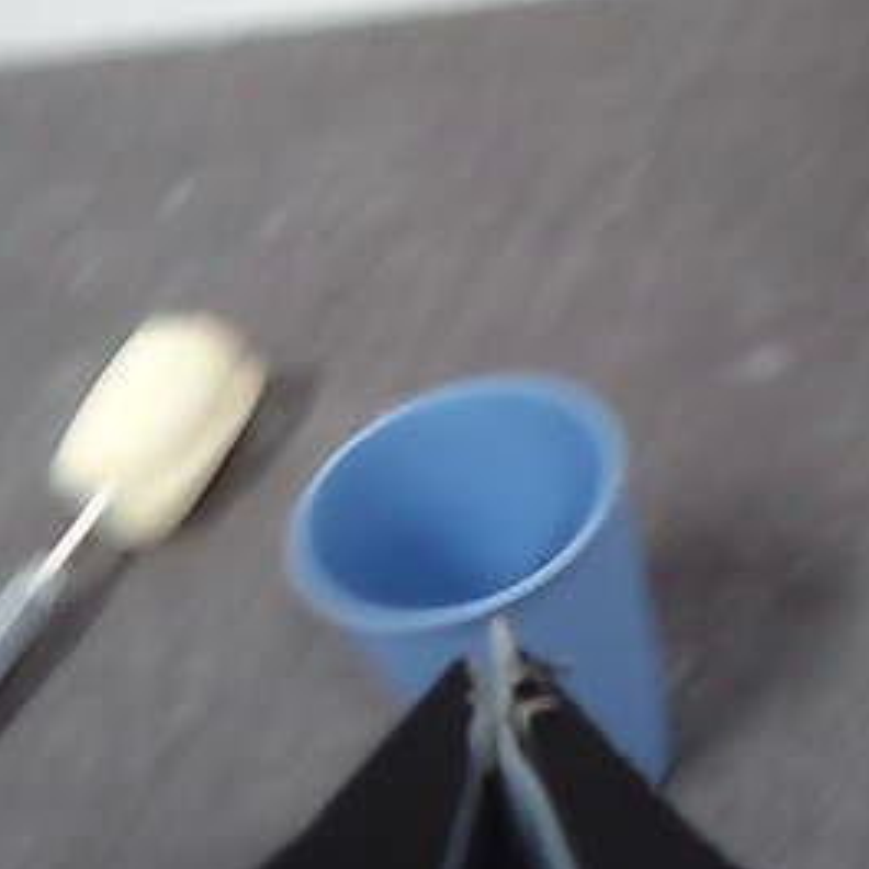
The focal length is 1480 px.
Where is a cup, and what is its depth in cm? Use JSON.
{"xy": [478, 531], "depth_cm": 40.3}
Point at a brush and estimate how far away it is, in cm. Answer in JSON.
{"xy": [14, 630], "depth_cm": 51.2}
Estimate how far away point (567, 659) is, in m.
0.343
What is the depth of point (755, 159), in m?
0.623
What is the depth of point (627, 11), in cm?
76.8
